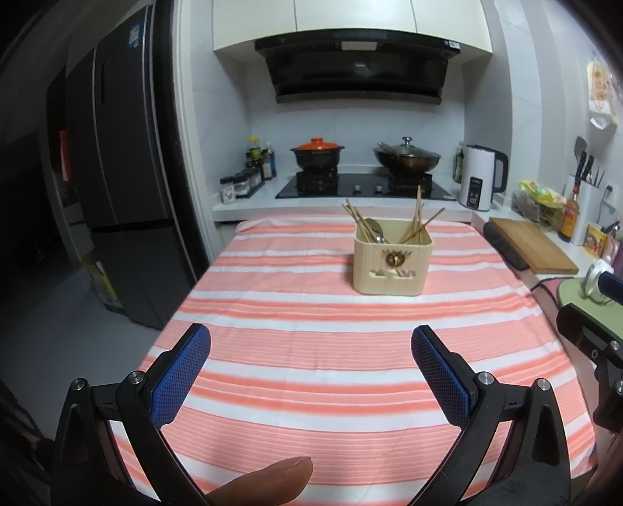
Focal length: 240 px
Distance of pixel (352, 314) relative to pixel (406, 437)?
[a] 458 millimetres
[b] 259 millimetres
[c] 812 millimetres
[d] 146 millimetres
[b]
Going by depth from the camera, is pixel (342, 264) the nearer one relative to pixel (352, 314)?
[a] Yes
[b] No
[b]
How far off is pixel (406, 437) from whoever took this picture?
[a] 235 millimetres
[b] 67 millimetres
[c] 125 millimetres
[a]
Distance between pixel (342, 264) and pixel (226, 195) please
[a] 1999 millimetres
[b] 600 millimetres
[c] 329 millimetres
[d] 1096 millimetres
[b]
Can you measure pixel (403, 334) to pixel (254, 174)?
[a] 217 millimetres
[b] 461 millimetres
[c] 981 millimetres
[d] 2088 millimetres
[c]
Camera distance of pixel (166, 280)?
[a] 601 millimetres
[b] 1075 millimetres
[b]
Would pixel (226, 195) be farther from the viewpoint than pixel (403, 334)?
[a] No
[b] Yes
[b]
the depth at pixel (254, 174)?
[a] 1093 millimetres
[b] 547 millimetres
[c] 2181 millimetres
[a]
